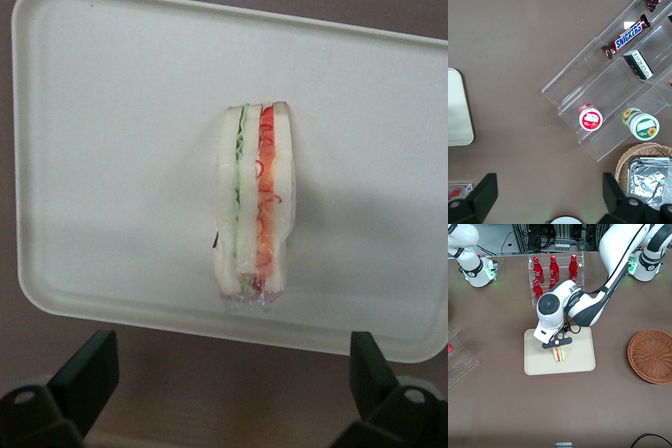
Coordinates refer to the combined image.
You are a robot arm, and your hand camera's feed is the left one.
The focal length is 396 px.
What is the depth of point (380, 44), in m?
0.290
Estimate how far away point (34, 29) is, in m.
0.290
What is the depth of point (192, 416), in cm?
38.3
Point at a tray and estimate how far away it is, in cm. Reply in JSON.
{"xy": [121, 82], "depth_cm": 30.1}
